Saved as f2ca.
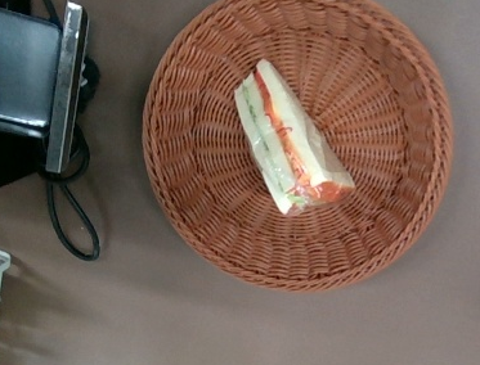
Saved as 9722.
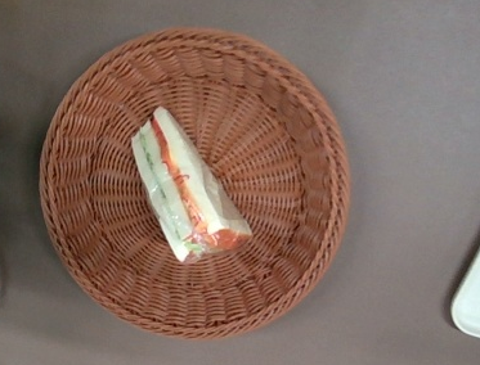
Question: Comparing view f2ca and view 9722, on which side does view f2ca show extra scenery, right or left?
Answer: left

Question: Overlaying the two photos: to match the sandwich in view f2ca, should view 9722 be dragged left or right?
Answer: right

